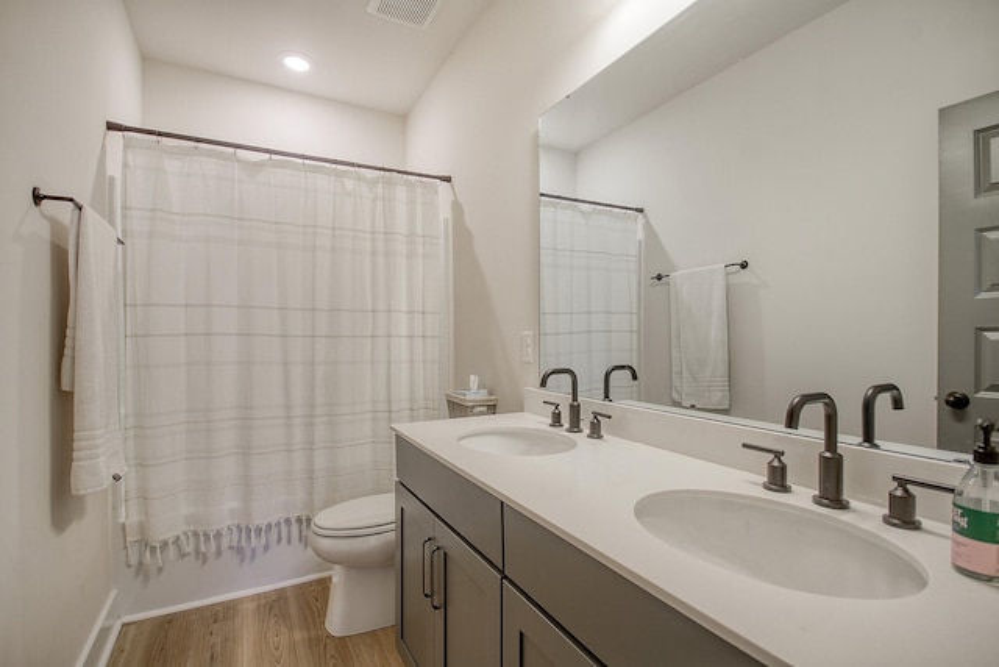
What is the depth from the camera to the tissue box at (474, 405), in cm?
212.9
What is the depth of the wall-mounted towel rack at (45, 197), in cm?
125.3
